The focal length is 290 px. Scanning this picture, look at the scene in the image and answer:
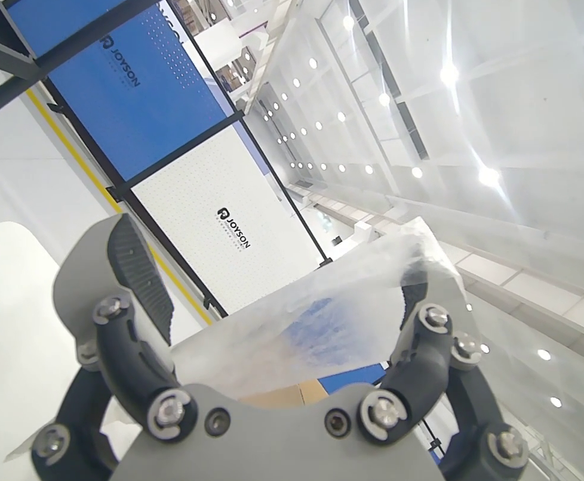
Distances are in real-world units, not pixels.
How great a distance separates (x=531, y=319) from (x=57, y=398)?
35.110 feet

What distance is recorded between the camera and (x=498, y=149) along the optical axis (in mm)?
7409

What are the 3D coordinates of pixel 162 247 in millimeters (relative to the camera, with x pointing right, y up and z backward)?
(-1070, -62, -2309)

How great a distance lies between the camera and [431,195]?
10428mm

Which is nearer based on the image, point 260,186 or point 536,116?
point 260,186

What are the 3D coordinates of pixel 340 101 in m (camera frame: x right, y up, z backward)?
(1.904, 5.478, -10.969)

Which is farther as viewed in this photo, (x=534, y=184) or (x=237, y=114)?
(x=534, y=184)

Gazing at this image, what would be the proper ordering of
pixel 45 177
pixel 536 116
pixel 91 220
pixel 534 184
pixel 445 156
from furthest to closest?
pixel 445 156, pixel 534 184, pixel 536 116, pixel 91 220, pixel 45 177

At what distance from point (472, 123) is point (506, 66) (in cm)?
171.4

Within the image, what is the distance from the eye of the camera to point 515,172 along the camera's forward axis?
740.7cm

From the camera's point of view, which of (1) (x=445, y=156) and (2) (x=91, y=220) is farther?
(1) (x=445, y=156)

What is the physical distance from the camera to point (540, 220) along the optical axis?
7562 millimetres

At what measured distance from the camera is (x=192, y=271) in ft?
7.88

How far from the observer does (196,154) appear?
6.983 feet

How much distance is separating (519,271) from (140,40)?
34.796ft

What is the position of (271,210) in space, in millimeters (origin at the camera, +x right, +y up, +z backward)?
(-163, 255, -2377)

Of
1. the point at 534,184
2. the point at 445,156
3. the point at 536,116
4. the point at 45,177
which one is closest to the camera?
the point at 45,177

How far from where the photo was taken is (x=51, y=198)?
138.8 centimetres

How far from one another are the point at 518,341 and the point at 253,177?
33.527 feet

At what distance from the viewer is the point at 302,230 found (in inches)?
97.75

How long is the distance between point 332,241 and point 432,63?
7961mm

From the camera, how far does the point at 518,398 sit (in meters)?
10.16

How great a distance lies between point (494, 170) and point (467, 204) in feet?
5.61
